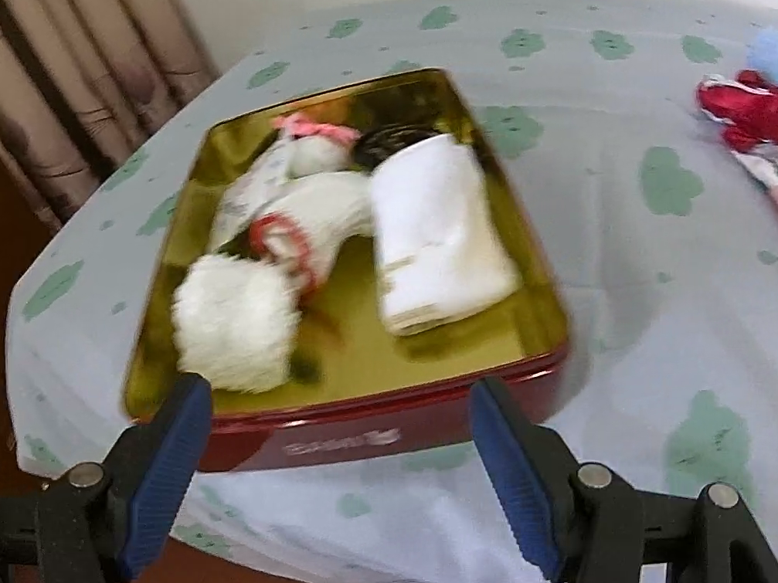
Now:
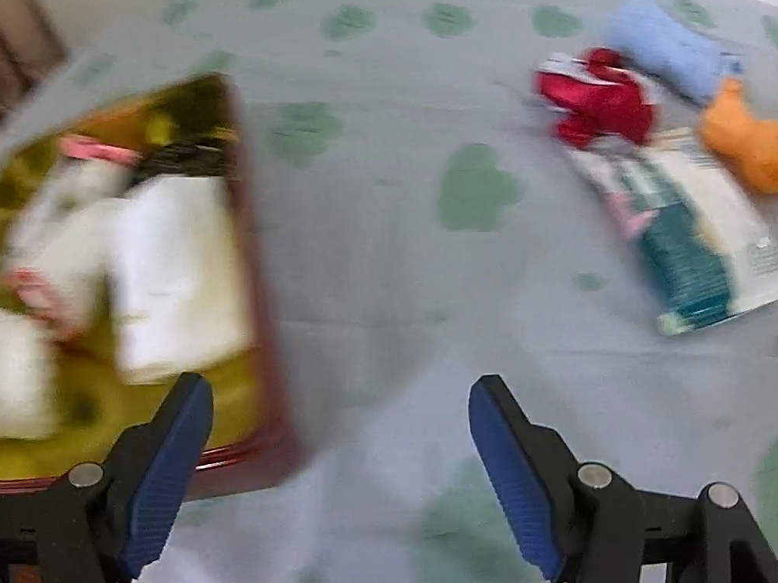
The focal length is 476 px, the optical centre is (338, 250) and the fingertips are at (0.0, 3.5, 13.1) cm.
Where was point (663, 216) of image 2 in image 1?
out of view
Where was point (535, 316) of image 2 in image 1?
[732, 282]
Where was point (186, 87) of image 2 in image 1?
[394, 81]
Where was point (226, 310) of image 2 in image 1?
[492, 261]
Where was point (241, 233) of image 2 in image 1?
[503, 192]
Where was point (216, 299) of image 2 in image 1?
[481, 250]
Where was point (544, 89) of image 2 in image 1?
[707, 103]
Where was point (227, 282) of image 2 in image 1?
[490, 236]
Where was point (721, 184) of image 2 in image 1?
out of view
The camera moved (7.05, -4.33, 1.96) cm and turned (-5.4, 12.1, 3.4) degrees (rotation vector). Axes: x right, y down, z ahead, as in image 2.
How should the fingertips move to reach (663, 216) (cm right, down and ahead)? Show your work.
Same point in image 1: out of view, so can't triangulate
Estimated depth ≈ 18.8 cm
Right of the camera ≈ 15.6 cm
Down from the camera ≈ -1.7 cm
From the fingertips = (right, down, depth) - fingertips = (15.6, -1.7, 18.8) - (0.0, 3.5, 13.1) = (15.6, -5.2, 5.7) cm
If I closed now, would that point be between the fingertips? no
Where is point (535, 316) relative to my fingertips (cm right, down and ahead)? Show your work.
Same point in image 1: (732, 282)
Lens distortion: noticeable, but triangulation still works here
Without the rotation = (732, 282) rotated by (5.4, -12.1, -3.4) degrees = (586, 218)
Parallax in y = 218 - 316 = -98 px
Pixels from centre = 218 - 250 = -32 px
Depth = (focal length * move down - pixels from centre * move ahead) / parallax = (476 * (-4.33) - (-32) * 1.96) / (-98) = (-2061.08 - (-62.72)) / (-98) = -1998.36 / (-98) = 20.4 cm
Right of the camera ≈ 9.1 cm
Down from the camera ≈ 3.0 cm
From the fingertips = (right, down, depth) - fingertips = (9.1, 3.0, 20.4) - (0.0, 3.5, 13.1) = (9.1, -0.5, 7.3) cm
If I closed now, would that point be between the fingertips? no
